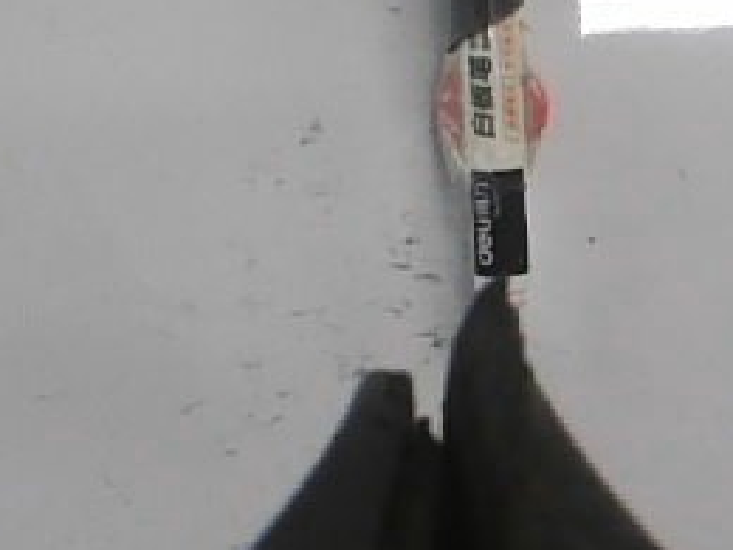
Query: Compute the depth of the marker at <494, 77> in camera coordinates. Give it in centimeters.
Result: 34.4 centimeters
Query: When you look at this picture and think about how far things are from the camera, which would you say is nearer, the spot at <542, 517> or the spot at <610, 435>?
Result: The spot at <542, 517>
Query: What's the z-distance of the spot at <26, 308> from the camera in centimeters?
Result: 39.0 centimeters
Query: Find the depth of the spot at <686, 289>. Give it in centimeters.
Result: 37.2 centimeters
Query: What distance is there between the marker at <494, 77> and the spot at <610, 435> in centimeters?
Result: 10.5 centimeters
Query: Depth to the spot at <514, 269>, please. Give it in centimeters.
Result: 35.2 centimeters
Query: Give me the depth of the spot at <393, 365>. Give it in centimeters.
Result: 38.3 centimeters
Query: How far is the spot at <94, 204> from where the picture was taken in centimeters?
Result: 38.4 centimeters
